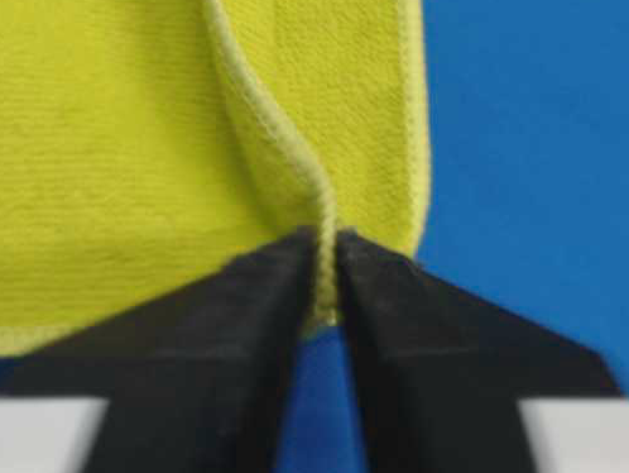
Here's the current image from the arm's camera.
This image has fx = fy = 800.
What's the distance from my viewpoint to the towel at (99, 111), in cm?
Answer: 18.4 centimetres, roughly.
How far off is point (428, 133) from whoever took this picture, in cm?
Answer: Approximately 19.8 centimetres.
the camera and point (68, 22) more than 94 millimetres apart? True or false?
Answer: true
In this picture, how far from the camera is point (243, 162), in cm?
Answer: Point (243, 162) sits about 18.5 centimetres away.
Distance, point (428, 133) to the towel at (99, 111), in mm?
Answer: 79 millimetres
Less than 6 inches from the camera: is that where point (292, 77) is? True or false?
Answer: false
